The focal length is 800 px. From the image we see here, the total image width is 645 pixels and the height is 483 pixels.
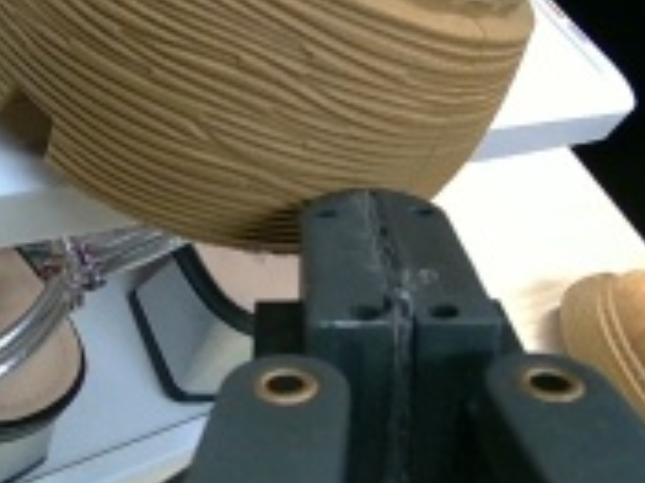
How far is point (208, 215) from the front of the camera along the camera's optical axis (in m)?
0.119

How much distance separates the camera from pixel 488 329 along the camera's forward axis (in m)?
0.081

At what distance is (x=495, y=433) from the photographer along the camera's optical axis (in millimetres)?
70

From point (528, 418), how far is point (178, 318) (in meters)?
0.228

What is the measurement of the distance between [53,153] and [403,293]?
0.055 meters

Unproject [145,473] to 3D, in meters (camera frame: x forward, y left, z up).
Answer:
(0.275, 0.060, -0.079)

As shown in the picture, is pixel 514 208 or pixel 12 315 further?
pixel 514 208

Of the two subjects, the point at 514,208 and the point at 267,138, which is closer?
the point at 267,138

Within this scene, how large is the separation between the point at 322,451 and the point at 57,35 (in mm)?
67

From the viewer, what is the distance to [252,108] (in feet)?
0.360

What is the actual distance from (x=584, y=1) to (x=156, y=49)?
1242mm

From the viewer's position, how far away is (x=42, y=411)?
211 millimetres

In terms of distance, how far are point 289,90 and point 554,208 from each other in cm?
49.3

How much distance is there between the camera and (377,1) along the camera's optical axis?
10.6 cm

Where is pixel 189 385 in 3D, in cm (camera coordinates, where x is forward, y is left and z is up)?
(28.8, 4.8, -5.1)

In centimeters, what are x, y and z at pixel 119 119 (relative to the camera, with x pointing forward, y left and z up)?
(10.7, 2.7, 1.7)

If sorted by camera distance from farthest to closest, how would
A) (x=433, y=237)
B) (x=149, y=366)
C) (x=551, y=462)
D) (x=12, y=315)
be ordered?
1. (x=149, y=366)
2. (x=12, y=315)
3. (x=433, y=237)
4. (x=551, y=462)

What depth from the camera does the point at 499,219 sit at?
0.521m

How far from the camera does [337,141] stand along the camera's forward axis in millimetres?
102

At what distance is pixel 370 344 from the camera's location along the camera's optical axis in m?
0.081

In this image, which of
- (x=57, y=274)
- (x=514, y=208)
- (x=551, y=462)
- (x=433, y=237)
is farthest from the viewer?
(x=514, y=208)

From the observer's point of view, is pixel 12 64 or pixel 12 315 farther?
pixel 12 315
